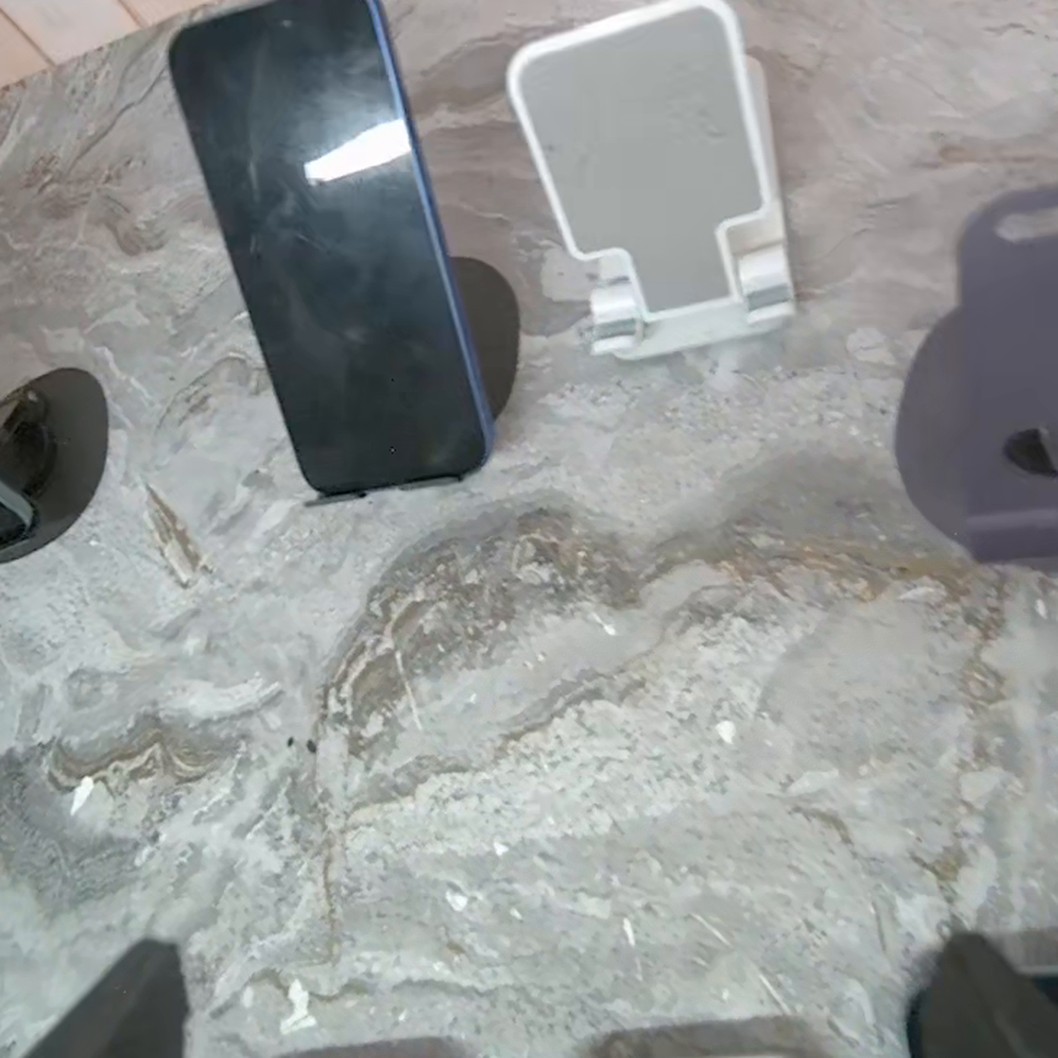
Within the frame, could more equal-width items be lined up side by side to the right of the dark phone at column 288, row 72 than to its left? yes
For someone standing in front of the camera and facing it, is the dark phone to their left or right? right
